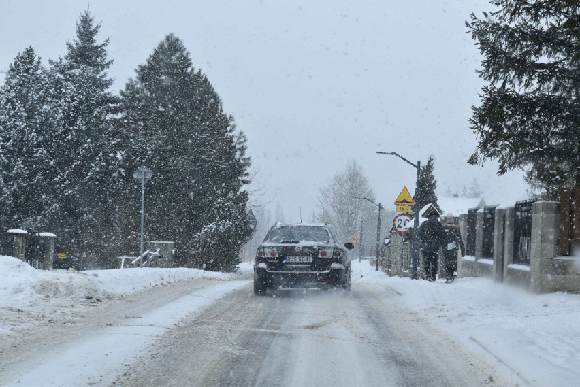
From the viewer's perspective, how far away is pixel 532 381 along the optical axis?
473cm

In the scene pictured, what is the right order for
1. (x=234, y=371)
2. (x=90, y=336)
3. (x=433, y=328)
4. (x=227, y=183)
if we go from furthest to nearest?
(x=227, y=183) → (x=433, y=328) → (x=90, y=336) → (x=234, y=371)

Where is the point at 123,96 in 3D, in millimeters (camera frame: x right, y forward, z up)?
(-11857, 43375, 6887)

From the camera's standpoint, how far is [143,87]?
42.7m

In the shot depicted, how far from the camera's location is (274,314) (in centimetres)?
899

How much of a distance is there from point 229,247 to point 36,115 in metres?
13.1

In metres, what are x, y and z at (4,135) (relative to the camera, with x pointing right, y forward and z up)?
(-14.94, 31.86, 3.03)

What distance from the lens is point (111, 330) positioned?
6969mm

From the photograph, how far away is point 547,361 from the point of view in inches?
210

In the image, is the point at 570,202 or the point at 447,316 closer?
the point at 447,316

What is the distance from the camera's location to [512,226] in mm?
13297

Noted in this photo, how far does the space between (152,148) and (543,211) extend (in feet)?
93.6

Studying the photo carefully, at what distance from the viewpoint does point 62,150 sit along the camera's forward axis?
3297 cm

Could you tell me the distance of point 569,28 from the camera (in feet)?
36.8

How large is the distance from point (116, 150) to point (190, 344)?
31.5 meters

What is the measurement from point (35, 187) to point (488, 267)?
24893 mm

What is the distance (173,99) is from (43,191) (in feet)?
40.0

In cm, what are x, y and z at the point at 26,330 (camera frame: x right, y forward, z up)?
(-297, 684, -155)

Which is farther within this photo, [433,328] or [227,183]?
[227,183]

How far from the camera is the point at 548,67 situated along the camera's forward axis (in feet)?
39.7

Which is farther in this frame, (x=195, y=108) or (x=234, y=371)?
(x=195, y=108)

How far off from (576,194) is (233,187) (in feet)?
99.5

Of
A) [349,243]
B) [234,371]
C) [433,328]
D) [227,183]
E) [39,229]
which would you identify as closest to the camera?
[234,371]
